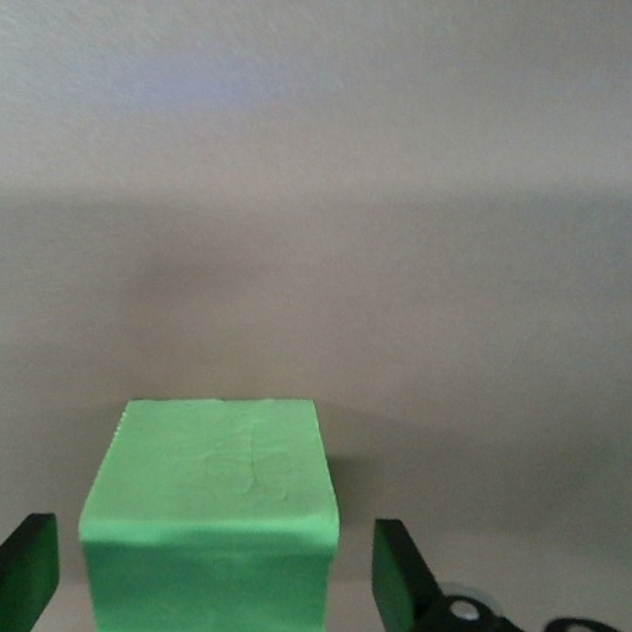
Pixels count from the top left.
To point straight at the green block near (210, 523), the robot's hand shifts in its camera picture up.
